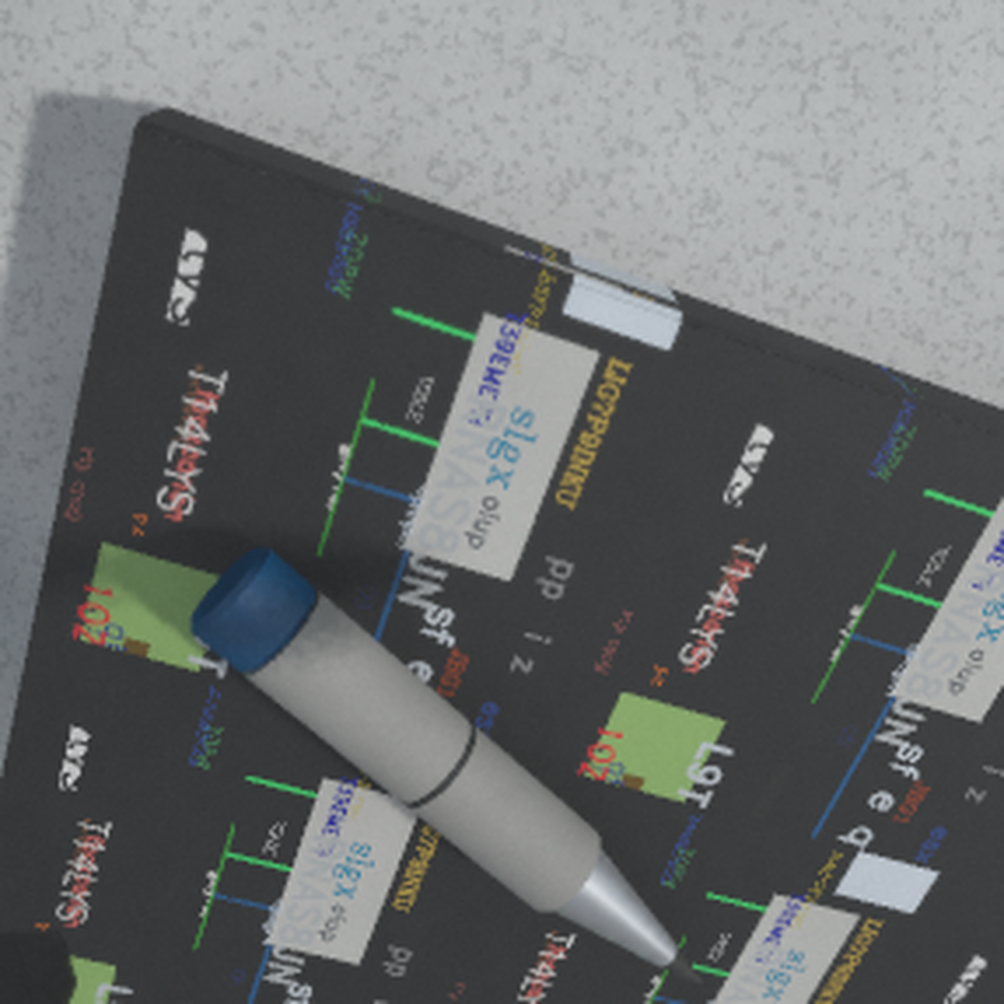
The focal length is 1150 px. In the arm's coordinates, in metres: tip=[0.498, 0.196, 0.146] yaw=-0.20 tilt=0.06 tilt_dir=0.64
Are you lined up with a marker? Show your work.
Marker: at (421, 750)
Spot straight below the gripper: (534, 612)
Gap right in the picture ≈ -0.016 m
Gap up in the picture ≈ -0.013 m
Picture right, in the arm's axes = (cos(yaw), sin(yaw)) = (cos(-0.20), sin(-0.20)) = (0.980, -0.199)
Picture up, in the arm's axes = (-sin(yaw), cos(yaw)) = (0.199, 0.980)
Move = gap right · picture right + gap up · picture up = -0.016 · (0.980, -0.199) + (-0.013) · (0.199, 0.980) = (-0.018, -0.010) m
New position = tip + move = (0.498, 0.196) + (-0.018, -0.010) = (0.480, 0.186) m
Distance to move = √((-0.018)² + (-0.010)²) = 0.021 m
Lined up (within 0.02 m)? 0.021 ≥ 0.02, so no
